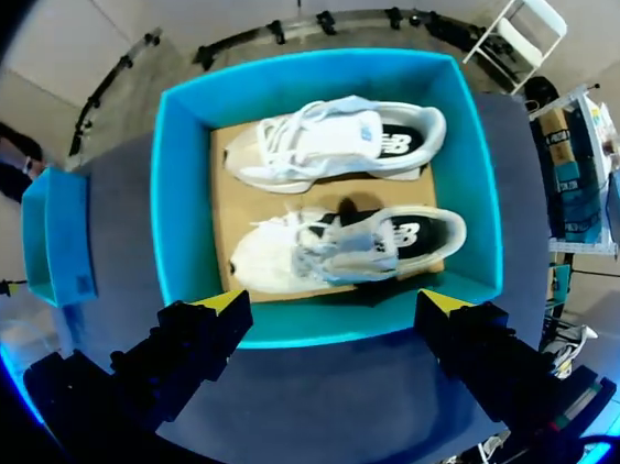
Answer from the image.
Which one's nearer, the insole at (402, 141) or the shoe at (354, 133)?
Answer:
The shoe, it seems.
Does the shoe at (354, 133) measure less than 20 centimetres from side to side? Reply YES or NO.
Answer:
YES
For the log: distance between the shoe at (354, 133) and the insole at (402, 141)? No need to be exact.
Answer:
Approximately 0.09 metres.
